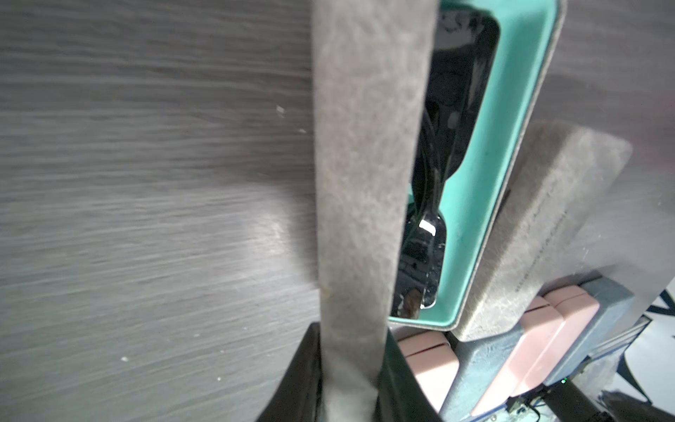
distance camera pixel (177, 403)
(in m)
0.157
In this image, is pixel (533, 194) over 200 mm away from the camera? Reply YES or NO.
NO.
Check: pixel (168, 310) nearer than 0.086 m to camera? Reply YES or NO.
NO.
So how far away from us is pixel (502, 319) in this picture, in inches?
7.3
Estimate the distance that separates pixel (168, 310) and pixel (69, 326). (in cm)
3.9
